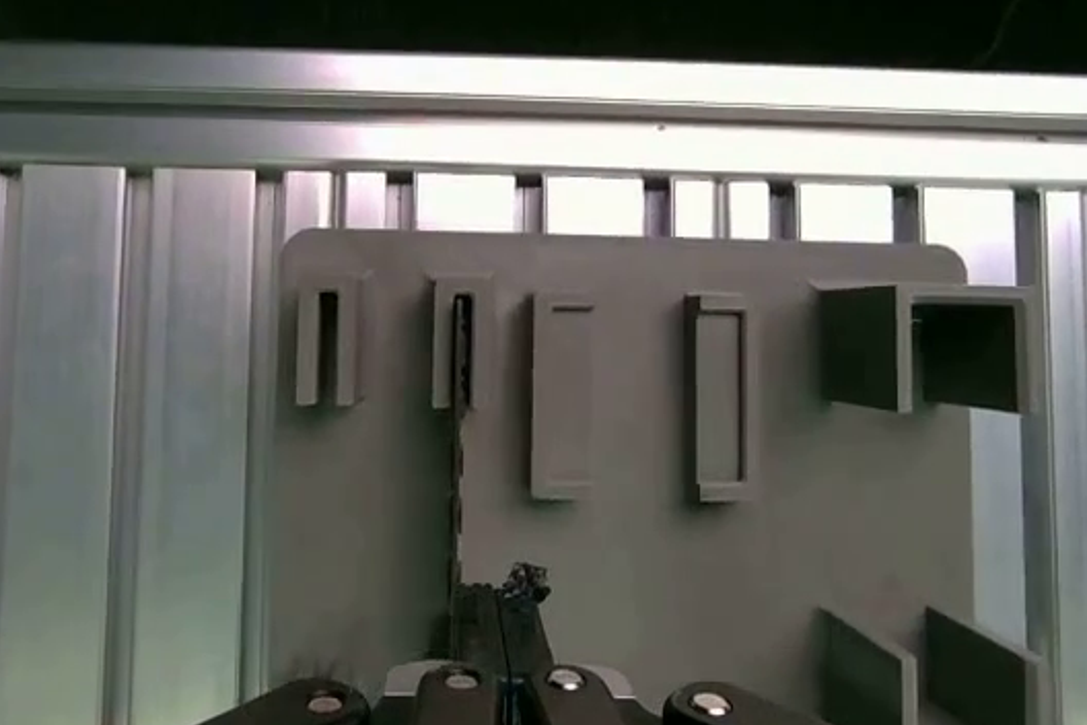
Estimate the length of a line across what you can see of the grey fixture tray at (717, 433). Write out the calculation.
Physical size ≈ 20.9 cm
Opposite edges: (272, 478), (969, 497)
Size in the image = √((969 − 272)² + (497 − 478)²) = 697 px
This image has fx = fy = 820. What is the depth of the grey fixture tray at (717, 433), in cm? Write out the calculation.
Depth = focal length × physical size ÷ size in the image = 820 × 20.9 ÷ 697 = 24.6 cm
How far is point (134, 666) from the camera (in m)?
0.238
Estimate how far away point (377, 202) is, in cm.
24.8
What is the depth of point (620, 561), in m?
0.238
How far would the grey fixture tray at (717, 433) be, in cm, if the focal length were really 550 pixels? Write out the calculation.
Depth = focal length × physical size ÷ size in the image = 550 × 20.9 ÷ 697 = 16.5 cm
